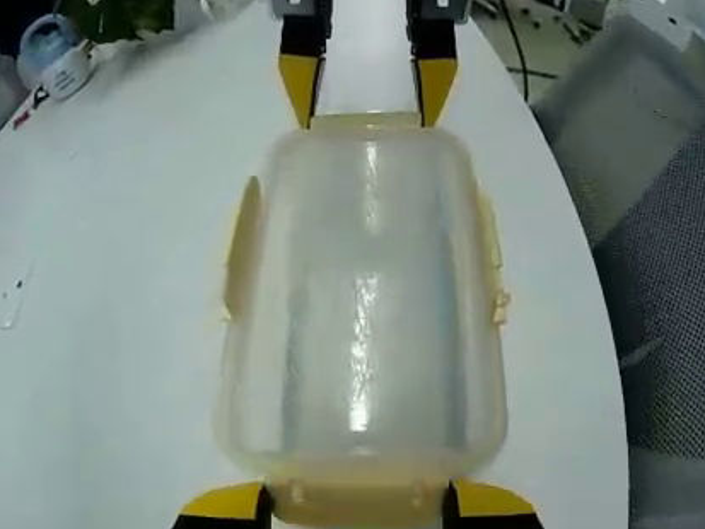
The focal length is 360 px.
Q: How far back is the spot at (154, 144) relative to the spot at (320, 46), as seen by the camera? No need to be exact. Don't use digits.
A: Two hundred twelve millimetres
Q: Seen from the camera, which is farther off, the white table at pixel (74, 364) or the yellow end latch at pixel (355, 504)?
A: The white table
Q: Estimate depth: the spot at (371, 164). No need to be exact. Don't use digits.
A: Two hundred thirteen millimetres
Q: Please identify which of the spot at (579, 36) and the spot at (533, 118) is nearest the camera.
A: The spot at (533, 118)
